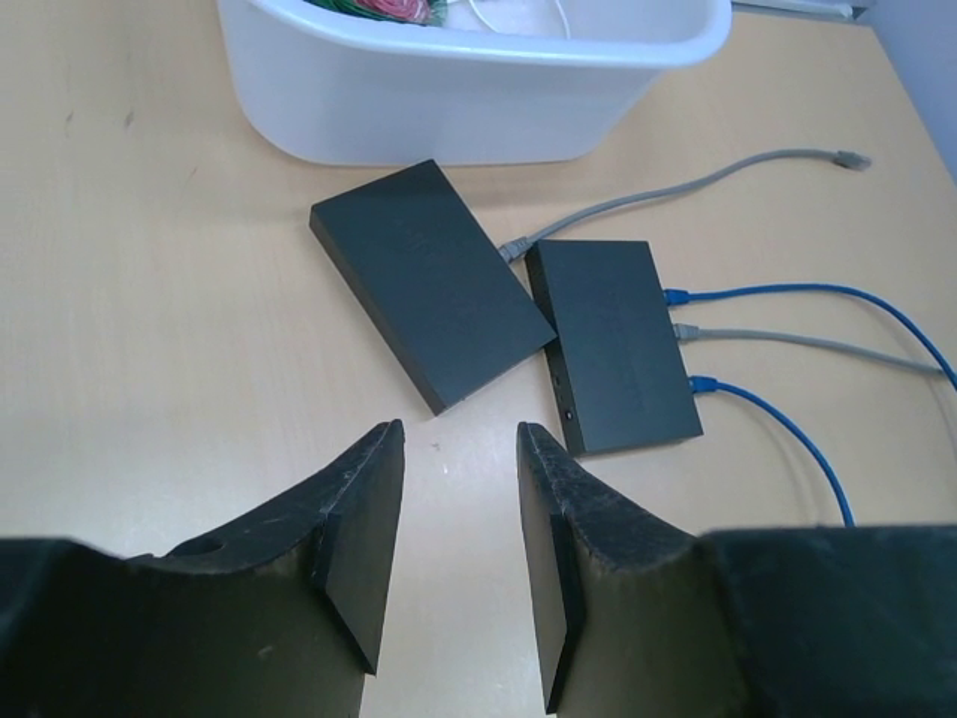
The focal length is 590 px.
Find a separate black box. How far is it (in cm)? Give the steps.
Pixel: (450, 307)
Opposite edges: (368, 184), (496, 376)
Apparent size = √((496 − 368)² + (376 − 184)²) = 231 px
Real size ≈ 15.7 cm
Depth = focal length × real size ÷ apparent size = 590 × 15.7 ÷ 231 = 40.1 cm
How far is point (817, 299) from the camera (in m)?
0.54
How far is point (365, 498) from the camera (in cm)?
10.3
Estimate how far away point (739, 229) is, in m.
0.54
